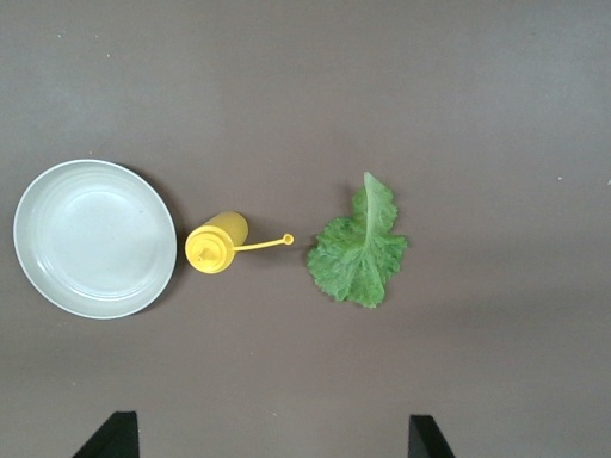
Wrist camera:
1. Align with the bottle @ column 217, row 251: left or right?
Left.
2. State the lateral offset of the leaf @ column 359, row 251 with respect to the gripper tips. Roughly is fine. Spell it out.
Seventy-eight millimetres to the right.
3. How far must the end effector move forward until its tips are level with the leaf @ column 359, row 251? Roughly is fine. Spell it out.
Four hundred thirteen millimetres.
